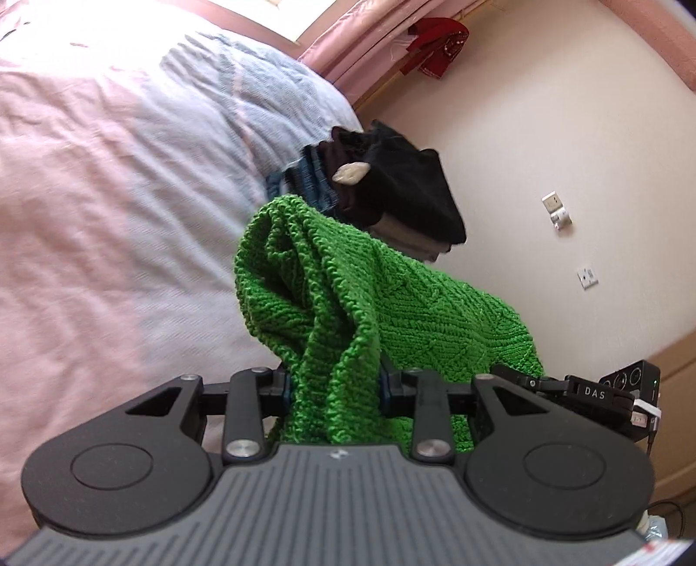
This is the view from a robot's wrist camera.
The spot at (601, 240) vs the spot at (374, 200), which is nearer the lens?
the spot at (374, 200)
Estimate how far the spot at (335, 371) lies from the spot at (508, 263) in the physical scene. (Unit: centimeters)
approximately 163.0 cm
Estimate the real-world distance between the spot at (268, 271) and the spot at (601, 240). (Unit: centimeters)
approximately 162.1 cm
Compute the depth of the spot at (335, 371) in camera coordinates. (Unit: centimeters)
approximately 10.6 cm
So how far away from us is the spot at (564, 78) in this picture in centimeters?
approximately 120.3 cm
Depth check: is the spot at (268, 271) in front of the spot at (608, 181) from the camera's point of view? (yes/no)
yes
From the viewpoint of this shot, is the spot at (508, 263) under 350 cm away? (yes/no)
yes
